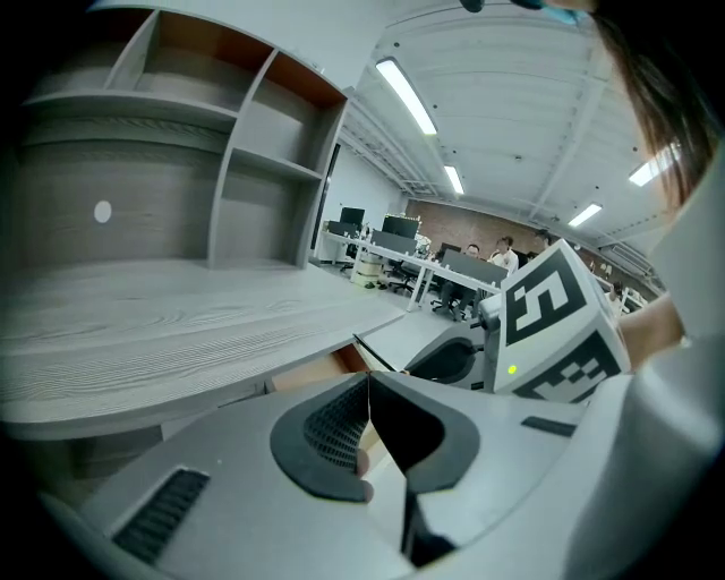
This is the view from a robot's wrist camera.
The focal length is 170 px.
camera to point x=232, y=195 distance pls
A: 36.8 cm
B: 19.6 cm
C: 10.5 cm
A
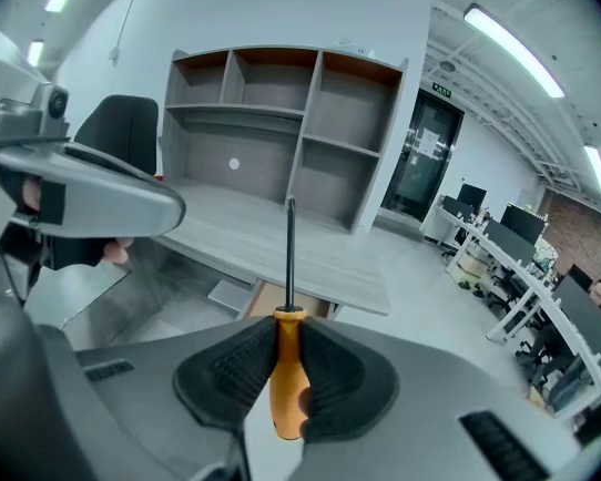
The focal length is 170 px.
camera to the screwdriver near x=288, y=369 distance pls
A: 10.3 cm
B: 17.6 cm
A
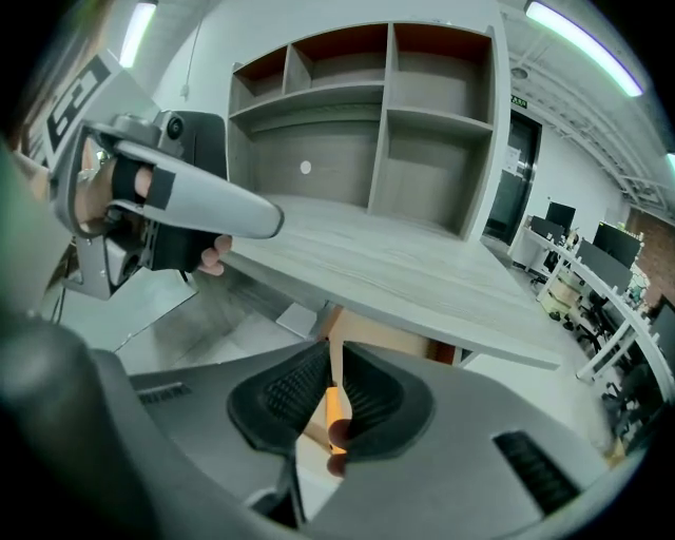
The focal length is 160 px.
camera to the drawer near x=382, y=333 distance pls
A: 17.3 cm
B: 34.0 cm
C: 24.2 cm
C
